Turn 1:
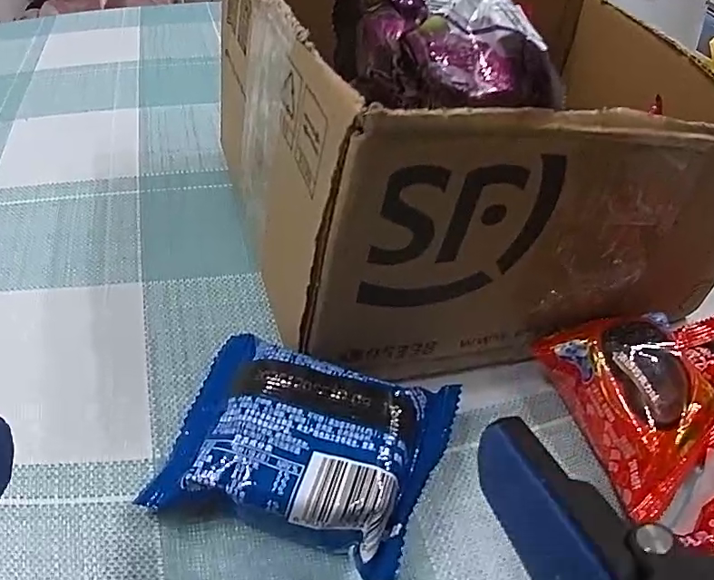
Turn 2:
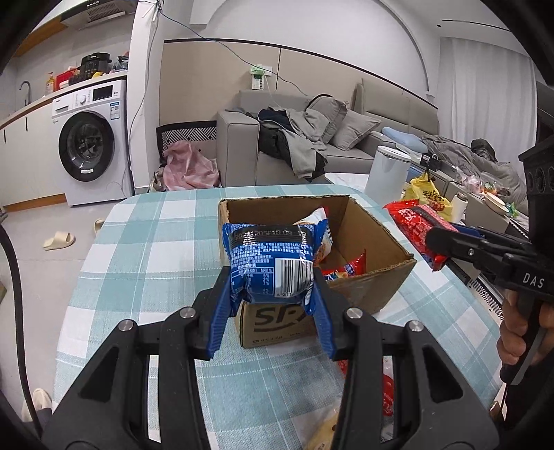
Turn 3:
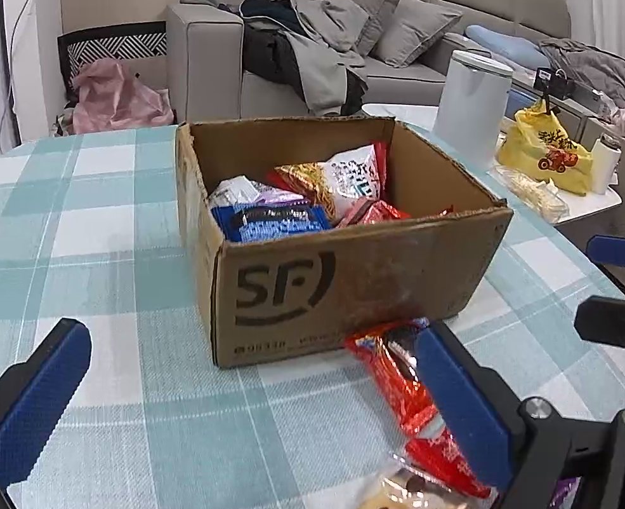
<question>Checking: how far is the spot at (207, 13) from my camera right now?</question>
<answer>In camera coordinates, the spot at (207, 13) has a depth of 1.399 m.</answer>
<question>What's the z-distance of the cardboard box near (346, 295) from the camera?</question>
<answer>The cardboard box near (346, 295) sits 0.282 m from the camera.</answer>
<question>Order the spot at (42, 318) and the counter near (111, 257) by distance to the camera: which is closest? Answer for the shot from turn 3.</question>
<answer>Looking at the spot at (42, 318) and the counter near (111, 257), the camera sits closer to the spot at (42, 318).</answer>
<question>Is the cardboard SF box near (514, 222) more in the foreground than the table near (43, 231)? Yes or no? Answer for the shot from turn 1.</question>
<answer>yes</answer>
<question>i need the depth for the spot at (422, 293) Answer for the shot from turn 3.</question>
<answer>The estimated depth of the spot at (422, 293) from the camera is 0.321 m.</answer>
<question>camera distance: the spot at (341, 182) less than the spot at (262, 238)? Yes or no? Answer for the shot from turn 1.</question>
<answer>yes</answer>
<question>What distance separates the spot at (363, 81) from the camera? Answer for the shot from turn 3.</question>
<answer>The distance between the lens and the spot at (363, 81) is 1.603 m.</answer>
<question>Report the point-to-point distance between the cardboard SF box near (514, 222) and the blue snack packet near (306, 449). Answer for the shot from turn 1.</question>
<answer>A straight line from the cardboard SF box near (514, 222) to the blue snack packet near (306, 449) would be 0.101 m long.</answer>
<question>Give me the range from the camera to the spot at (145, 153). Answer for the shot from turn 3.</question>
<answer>From the look of it, the spot at (145, 153) is 0.557 m from the camera.</answer>
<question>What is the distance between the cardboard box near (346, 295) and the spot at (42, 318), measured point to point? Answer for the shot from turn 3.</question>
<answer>Measured in 3D, the distance from the cardboard box near (346, 295) to the spot at (42, 318) is 0.271 m.</answer>
